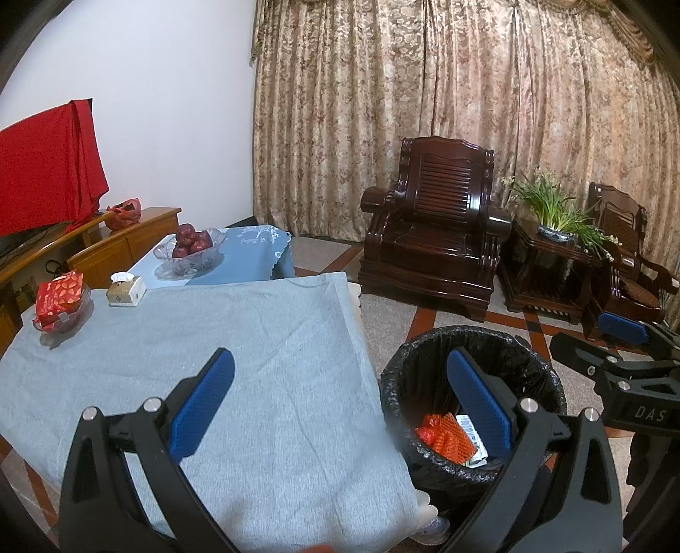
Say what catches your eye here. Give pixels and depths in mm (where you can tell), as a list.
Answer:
- bin (468,336): 492 mm
- red packet (60,300)
- tissue box (126,290): 562 mm
- orange net (444,438)
- tablecloth (213,340): 496 mm

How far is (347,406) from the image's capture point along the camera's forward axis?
373mm

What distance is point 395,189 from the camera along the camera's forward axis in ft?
6.024

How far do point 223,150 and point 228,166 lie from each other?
0.558 feet

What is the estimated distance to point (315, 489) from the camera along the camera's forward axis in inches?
9.91

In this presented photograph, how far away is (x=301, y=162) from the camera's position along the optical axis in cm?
231.3

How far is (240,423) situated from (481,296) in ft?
4.452

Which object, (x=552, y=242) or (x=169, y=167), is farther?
(x=169, y=167)

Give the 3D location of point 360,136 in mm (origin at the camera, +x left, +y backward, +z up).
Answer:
(-160, -2041, 1248)

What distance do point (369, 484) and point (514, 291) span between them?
5.268 feet

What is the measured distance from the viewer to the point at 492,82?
135.2cm

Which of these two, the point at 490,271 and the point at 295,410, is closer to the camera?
the point at 295,410

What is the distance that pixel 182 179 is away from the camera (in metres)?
1.761

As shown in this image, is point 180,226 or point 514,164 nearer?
point 180,226

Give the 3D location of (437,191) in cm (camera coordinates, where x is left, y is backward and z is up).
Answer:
(-70.5, -177.3, 65.2)

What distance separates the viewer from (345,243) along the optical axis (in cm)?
245.6

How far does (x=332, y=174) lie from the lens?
2281mm

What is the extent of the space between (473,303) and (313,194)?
1.747 m
